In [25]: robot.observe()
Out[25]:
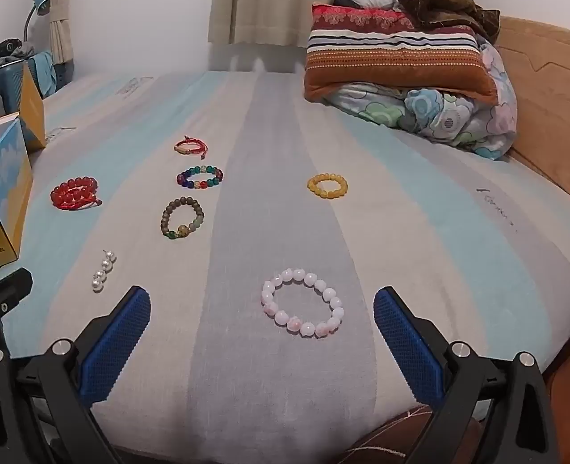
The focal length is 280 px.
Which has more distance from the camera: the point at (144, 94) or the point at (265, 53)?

The point at (265, 53).

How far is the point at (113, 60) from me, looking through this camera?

101.4 cm.

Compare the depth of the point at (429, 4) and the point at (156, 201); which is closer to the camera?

The point at (156, 201).

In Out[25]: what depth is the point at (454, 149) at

71.1 cm.

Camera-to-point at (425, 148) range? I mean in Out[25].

66.3 cm.

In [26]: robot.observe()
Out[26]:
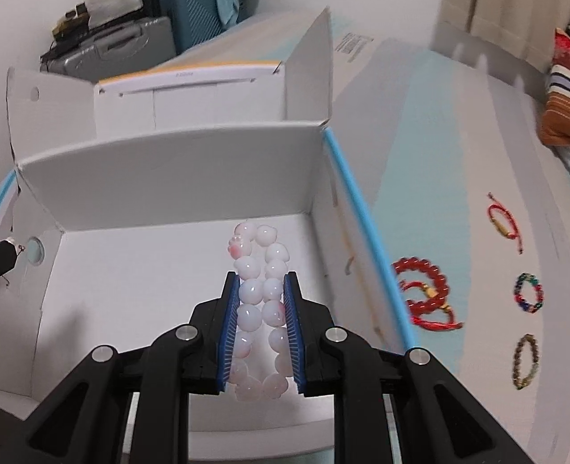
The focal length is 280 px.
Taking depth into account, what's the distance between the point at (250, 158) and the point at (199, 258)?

11.7 cm.

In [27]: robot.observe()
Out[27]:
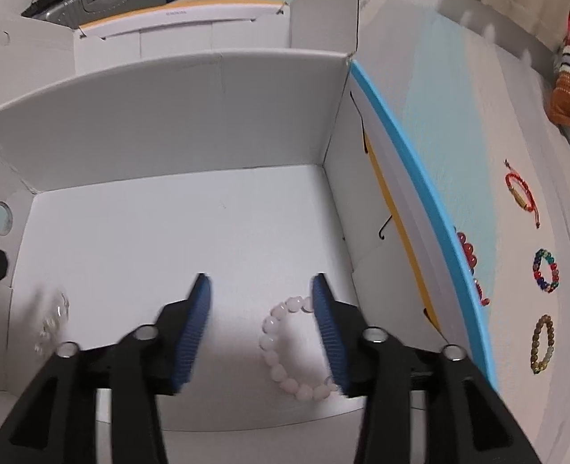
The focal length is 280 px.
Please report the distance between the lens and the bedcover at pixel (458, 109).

38.7 cm.

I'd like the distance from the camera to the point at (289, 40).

33.8 cm.

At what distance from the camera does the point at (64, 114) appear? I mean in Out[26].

27.6 cm.

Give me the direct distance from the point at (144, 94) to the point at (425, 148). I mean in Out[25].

97.7 cm.

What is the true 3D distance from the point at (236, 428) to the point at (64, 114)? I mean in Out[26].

44.7 cm.

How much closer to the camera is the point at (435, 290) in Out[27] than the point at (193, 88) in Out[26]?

28.0 cm.

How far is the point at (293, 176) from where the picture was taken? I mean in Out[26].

27.3 cm.

